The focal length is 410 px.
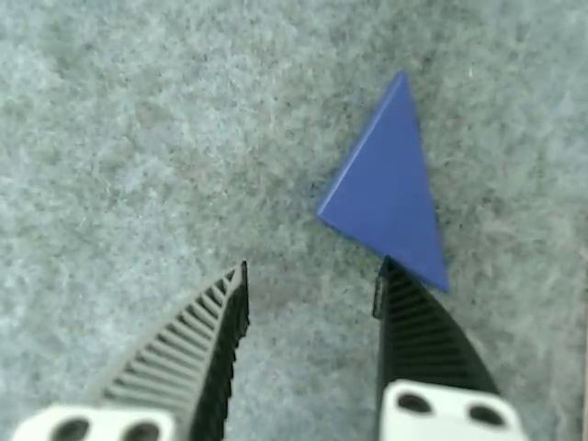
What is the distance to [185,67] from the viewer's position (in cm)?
12.3

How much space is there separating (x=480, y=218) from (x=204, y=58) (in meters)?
0.10

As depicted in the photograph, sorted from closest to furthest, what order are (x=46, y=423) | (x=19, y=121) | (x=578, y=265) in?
1. (x=46, y=423)
2. (x=19, y=121)
3. (x=578, y=265)

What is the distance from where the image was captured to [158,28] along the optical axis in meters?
0.12

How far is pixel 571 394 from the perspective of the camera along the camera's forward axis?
14.5 centimetres

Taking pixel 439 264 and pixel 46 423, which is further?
pixel 439 264

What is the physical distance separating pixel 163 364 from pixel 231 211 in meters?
0.06

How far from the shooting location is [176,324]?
0.314 ft

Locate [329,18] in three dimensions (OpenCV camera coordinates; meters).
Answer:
(0.011, -0.060, 0.124)

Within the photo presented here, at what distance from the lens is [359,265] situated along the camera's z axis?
133 mm

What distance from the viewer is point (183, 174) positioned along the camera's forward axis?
0.413 ft

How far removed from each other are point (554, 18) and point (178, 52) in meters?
0.12

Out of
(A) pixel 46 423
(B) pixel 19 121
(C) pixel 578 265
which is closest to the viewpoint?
(A) pixel 46 423

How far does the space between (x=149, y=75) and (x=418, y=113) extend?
8.2 centimetres

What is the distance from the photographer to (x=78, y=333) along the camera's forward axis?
0.422ft

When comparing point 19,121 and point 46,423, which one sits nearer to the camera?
point 46,423

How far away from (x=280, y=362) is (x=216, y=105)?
8.4 cm

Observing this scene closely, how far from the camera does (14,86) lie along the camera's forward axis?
11.8cm

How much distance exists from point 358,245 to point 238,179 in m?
0.04

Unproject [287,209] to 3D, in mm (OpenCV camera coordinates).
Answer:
(-2, -4, 129)

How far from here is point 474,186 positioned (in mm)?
133

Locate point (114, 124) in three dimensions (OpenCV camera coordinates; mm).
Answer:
(-52, -29, 122)

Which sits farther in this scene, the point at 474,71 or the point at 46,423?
the point at 474,71
